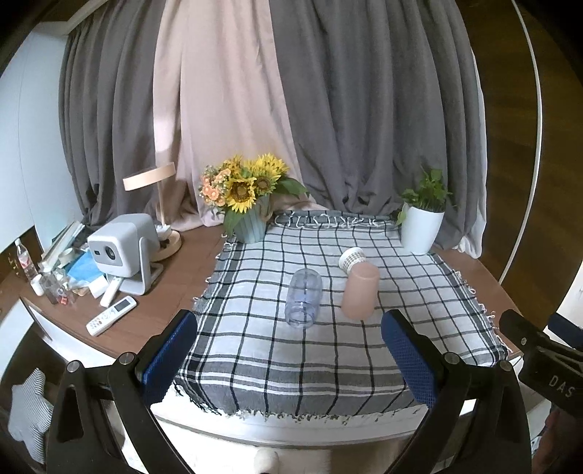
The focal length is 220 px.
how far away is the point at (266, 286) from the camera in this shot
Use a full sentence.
The point at (266, 286) has a depth from the camera of 54.1 centimetres.
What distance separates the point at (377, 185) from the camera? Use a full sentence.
The camera sees the point at (377, 185) at a depth of 69.5 centimetres.
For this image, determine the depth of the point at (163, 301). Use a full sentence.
The point at (163, 301) is at a depth of 49.1 centimetres.
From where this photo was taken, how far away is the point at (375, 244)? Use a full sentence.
Seen from the camera, the point at (375, 244) lies at a depth of 70.4 centimetres.
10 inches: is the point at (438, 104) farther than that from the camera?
yep
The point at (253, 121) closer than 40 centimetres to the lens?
nope
